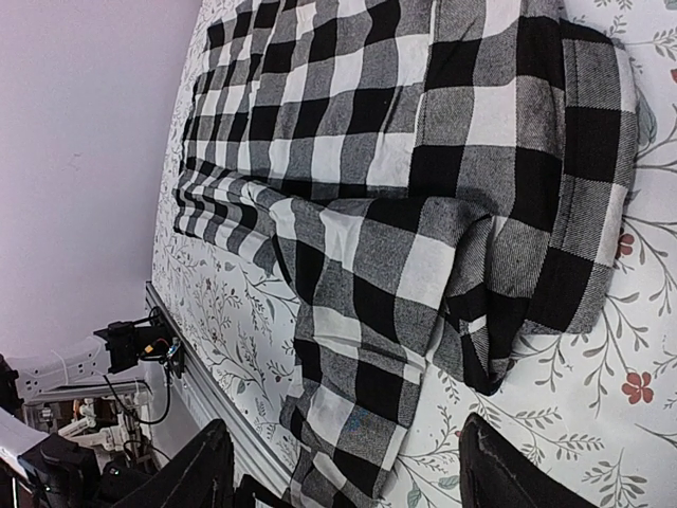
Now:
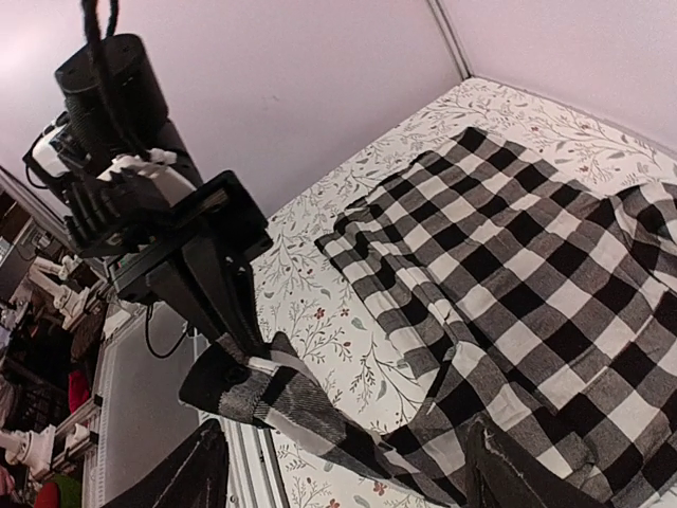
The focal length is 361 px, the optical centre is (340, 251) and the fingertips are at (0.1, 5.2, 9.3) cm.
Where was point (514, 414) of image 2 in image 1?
[347, 235]
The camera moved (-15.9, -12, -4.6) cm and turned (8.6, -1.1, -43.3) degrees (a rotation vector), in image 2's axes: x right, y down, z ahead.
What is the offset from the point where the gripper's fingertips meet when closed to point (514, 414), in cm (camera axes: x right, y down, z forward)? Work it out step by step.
Same point in image 1: (347, 235)
Lens distortion: too large to triangulate
Estimated depth ≈ 28.4 cm
Right of the camera ≈ 16.1 cm
Down from the camera ≈ 15.0 cm
From the fingertips = (right, down, depth) - fingertips = (16.1, 15.0, 28.4) - (0.1, 5.2, 9.3) = (16.0, 9.8, 19.1) cm
Between the fingers? no
